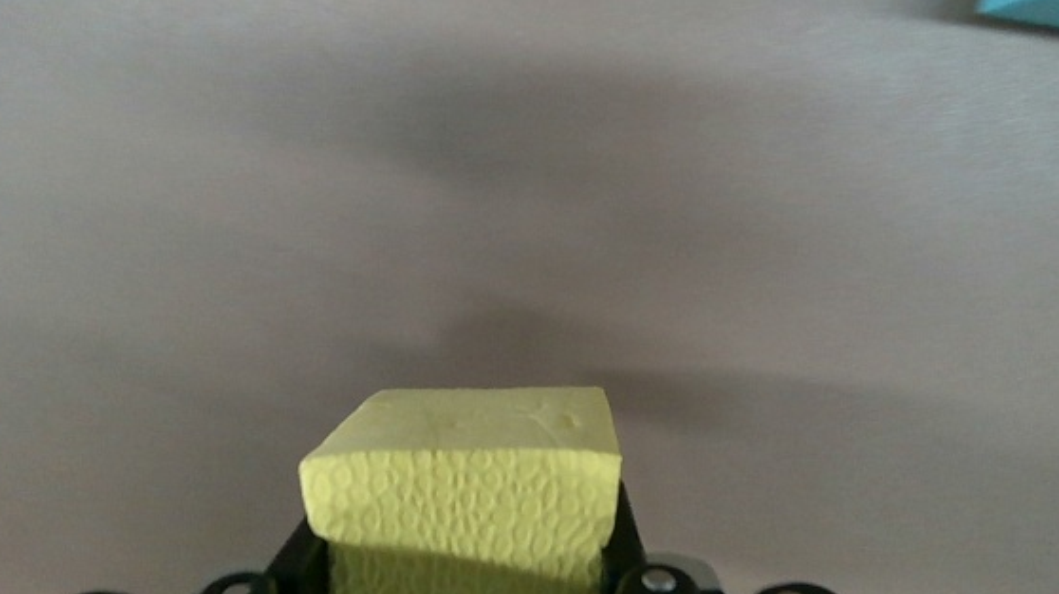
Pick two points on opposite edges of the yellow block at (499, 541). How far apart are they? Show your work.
Actual size: about 4.9 cm
Edge pixels: (329, 541), (604, 541)
Apparent size = 604 - 329 = 275 px
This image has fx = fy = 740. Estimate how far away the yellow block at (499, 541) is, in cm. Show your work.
Distance from the camera = focal length * actual size / apparent size = 740 * 4.9 / 275 = 13.2 cm
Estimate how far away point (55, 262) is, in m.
0.300
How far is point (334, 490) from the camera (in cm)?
12.8
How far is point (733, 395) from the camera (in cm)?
23.1
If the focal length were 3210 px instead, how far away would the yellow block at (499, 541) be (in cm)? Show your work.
Distance from the camera = focal length * actual size / apparent size = 3210 * 4.9 / 275 = 57.2 cm
